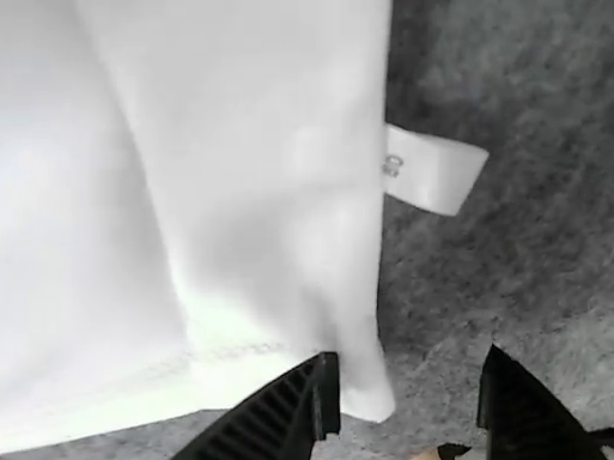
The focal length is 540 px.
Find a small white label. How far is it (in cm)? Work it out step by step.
Pixel: (431, 169)
Opposite edges: (384, 162), (473, 184)
Size in the image = sqrt((473 - 384)^2 + (184 - 162)^2) = 92 px
True size ≈ 1.9 cm
Distance from the camera = focal length * true size / size in the image = 540 * 1.9 / 92 = 11.2 cm
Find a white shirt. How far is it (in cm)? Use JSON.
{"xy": [210, 176], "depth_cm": 10.4}
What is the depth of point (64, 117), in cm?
9.4
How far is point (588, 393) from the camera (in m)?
0.162
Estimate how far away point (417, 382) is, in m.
0.151
